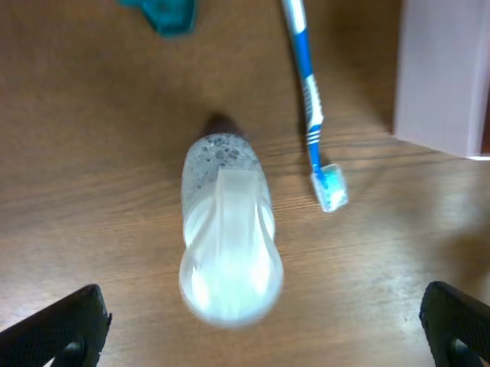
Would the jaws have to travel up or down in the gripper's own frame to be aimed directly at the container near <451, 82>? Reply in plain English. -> In the end effector's frame, pointing straight at the container near <451, 82> requires the gripper to move up.
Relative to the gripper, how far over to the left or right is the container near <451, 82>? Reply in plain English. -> The side offset from the fingertips to the container near <451, 82> works out to 11 centimetres right.
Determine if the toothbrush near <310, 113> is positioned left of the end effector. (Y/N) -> N
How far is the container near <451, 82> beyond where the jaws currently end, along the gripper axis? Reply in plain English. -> Ignoring sideways offset, the container near <451, 82> is ahead of the fingertips along the approach axis by 13 centimetres.
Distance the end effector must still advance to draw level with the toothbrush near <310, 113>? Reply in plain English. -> Along where the gripper points, the separation between its tips and the toothbrush near <310, 113> is 18 centimetres.
